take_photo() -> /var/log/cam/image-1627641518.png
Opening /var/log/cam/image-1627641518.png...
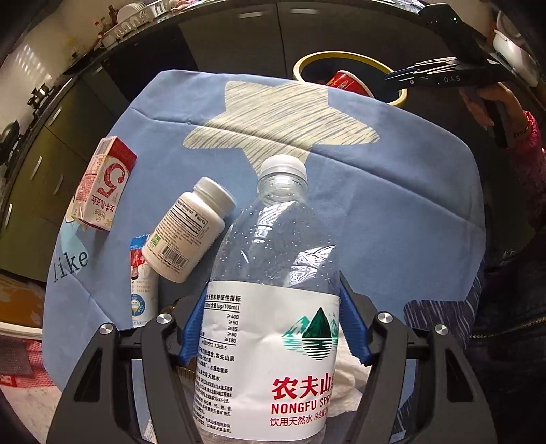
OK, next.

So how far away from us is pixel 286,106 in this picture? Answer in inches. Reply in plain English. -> Its depth is about 10 inches.
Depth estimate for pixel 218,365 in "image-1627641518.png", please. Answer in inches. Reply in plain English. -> The depth is 3 inches.
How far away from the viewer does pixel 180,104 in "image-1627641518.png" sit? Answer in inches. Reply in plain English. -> 11 inches, roughly.
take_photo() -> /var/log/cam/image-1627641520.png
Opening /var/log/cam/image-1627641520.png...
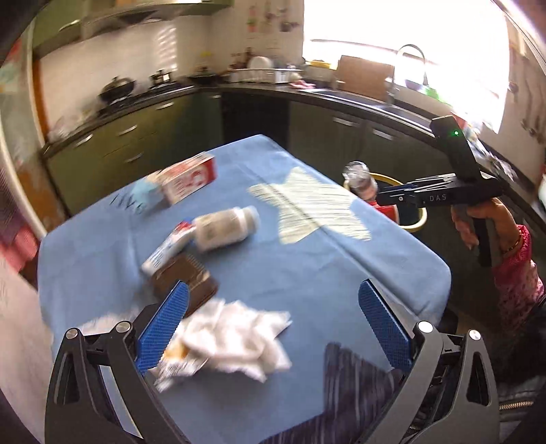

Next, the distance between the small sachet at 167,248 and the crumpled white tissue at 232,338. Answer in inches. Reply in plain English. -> About 6 inches, straight-line.
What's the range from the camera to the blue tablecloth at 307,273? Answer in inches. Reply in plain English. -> About 11 inches.
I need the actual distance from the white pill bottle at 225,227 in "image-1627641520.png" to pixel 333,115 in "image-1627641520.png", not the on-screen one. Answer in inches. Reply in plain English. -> Estimated: 32 inches.
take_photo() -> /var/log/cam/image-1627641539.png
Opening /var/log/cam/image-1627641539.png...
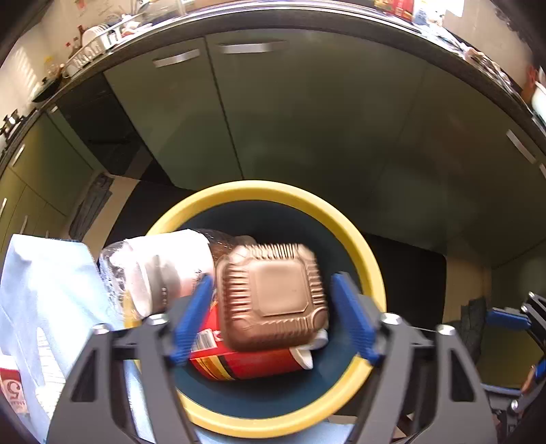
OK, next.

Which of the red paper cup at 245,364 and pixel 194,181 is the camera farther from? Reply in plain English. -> Pixel 194,181.
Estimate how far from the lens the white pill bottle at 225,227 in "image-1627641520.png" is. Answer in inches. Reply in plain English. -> Roughly 11 inches from the viewpoint.
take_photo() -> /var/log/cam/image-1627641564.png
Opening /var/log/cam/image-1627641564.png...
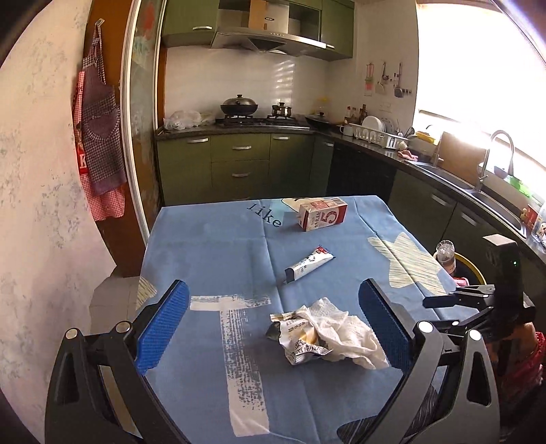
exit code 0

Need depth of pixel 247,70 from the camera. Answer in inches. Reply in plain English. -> It's 63 inches away.
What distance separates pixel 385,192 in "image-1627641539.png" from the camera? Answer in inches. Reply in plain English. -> Maybe 20 inches.
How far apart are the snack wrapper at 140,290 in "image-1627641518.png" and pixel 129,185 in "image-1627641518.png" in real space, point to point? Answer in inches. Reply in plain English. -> It's about 6 inches.
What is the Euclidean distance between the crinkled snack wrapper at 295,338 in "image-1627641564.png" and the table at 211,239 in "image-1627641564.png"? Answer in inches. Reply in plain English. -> Roughly 10 inches in a straight line.
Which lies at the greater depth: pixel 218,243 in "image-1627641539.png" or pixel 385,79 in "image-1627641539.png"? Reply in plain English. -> It would be pixel 385,79 in "image-1627641539.png".
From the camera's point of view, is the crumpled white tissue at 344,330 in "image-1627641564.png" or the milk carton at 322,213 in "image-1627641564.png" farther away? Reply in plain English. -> The farther one is the milk carton.
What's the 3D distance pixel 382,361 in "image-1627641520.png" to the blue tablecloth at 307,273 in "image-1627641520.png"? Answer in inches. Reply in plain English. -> Close to 6 inches.
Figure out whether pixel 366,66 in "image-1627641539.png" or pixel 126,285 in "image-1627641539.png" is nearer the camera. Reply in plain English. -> pixel 126,285 in "image-1627641539.png"
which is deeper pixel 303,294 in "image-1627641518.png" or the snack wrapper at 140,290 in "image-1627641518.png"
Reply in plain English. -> The snack wrapper at 140,290 in "image-1627641518.png", it's more distant.
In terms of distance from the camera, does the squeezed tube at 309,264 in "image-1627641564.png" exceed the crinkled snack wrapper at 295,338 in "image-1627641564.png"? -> yep
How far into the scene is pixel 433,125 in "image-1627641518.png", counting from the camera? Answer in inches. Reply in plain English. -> Its depth is about 8 inches.
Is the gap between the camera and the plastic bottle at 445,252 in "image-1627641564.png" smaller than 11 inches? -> nope
